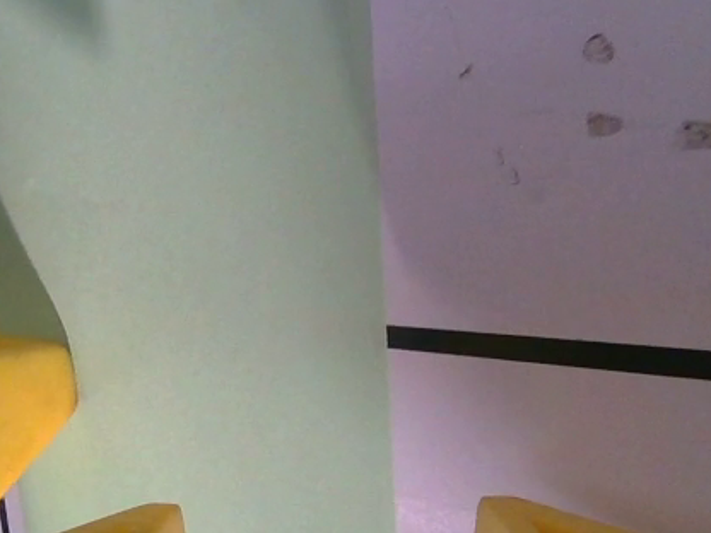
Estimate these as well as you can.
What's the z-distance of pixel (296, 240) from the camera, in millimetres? That's 120 mm.
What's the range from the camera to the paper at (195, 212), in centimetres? The paper at (195, 212) sits about 13.1 cm away.
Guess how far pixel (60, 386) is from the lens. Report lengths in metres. It's about 0.140 m away.
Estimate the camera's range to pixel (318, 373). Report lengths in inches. That's 4.8 in.
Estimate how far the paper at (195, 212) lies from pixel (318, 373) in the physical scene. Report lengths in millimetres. Estimated: 40 mm.
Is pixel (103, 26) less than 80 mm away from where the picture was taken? No.
